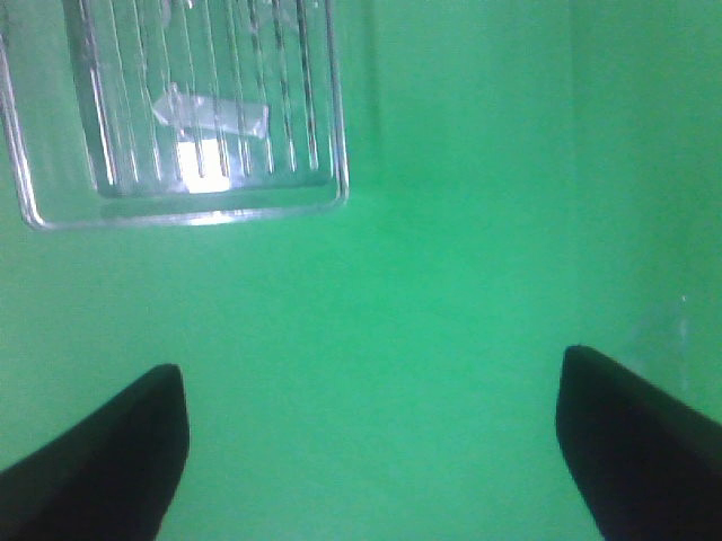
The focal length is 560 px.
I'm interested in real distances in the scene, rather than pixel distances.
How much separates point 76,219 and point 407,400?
19.6 centimetres

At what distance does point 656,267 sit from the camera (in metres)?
0.286

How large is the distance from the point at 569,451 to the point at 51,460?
0.093m

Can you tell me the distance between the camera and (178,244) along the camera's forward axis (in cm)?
29.0

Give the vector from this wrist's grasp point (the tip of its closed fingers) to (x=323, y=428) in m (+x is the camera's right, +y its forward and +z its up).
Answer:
(-0.021, 0.191, -0.067)

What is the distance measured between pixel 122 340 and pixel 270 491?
0.388 ft

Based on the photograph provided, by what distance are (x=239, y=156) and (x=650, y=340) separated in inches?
9.05

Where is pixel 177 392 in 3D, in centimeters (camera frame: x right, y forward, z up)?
(-3.8, 11.6, -2.9)

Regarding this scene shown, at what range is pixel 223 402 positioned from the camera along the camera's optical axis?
30.9 cm

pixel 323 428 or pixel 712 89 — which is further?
pixel 323 428

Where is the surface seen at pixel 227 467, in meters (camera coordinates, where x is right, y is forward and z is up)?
(-0.075, 0.319, -0.122)

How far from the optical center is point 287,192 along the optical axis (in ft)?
0.924

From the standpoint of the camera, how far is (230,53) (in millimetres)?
269

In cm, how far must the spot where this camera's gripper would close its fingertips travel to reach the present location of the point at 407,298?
17.4

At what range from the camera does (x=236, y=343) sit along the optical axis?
0.301 meters

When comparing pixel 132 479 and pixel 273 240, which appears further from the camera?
pixel 273 240

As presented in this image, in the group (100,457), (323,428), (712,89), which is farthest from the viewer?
(323,428)

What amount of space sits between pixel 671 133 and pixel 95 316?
30.3cm

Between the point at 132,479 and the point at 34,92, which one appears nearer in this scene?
the point at 132,479

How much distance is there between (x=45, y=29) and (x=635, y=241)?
11.92 inches

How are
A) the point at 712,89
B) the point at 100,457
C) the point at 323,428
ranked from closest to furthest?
the point at 100,457 → the point at 712,89 → the point at 323,428

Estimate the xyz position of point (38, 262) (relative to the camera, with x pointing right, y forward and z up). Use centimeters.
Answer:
(-16.6, 29.4, -0.6)

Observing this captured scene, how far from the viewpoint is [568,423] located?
4.51 inches

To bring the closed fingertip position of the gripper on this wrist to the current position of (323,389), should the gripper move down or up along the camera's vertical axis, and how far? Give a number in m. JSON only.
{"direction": "down", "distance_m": 0.044}

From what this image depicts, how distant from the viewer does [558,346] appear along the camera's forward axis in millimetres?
297

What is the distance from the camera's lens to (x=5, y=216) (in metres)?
0.289

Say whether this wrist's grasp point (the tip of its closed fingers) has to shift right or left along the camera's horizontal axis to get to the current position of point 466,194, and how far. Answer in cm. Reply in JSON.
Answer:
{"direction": "right", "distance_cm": 5.2}
